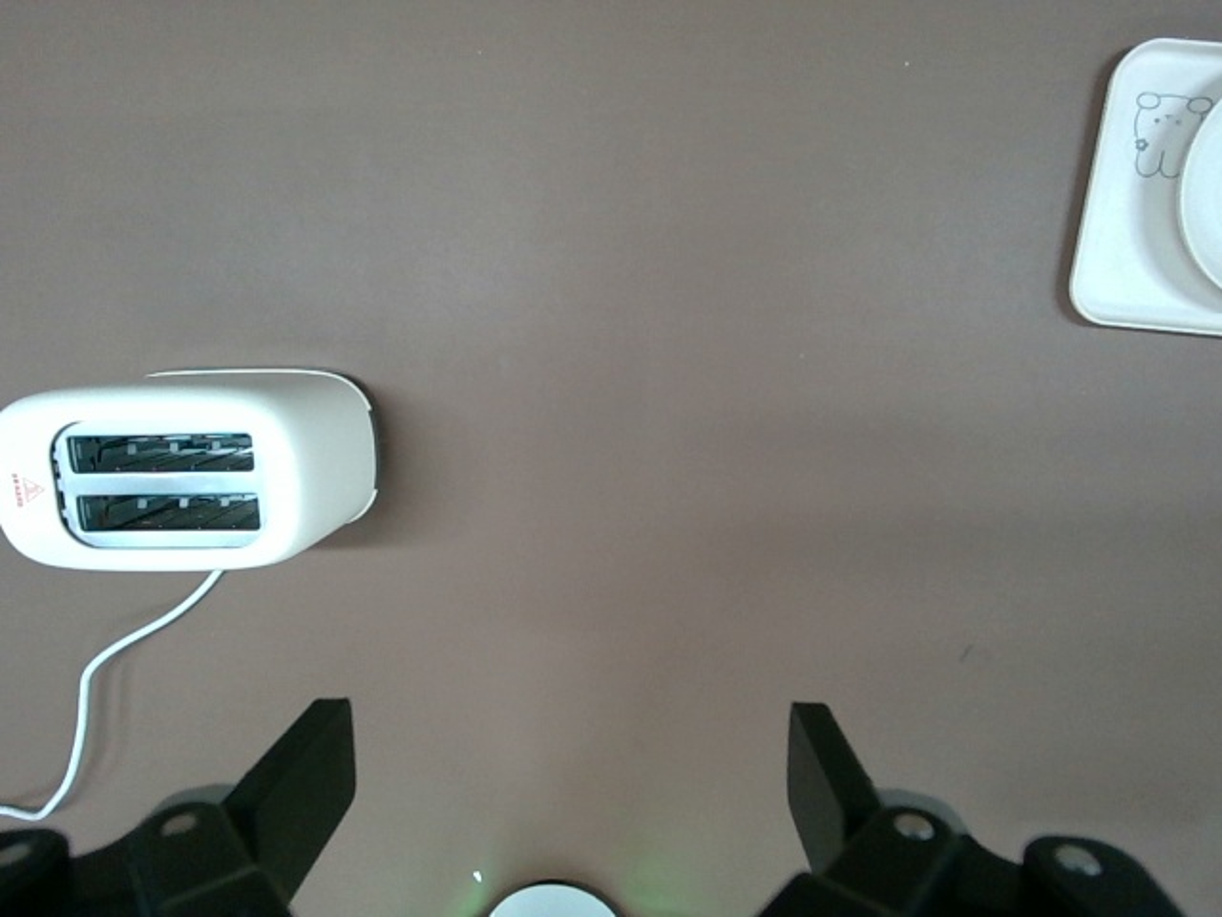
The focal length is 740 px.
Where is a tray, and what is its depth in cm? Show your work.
Location: (1125, 211)
Opposite edges: (1145, 42), (1145, 327)
Size in pixels = 327 - 42 = 285 px
True size ~ 22.3 cm
Distance = focal length * true size / size in pixels = 740 * 22.3 / 285 = 57.9 cm
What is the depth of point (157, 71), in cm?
60.3
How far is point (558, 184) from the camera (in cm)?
61.4
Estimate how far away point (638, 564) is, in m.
0.67
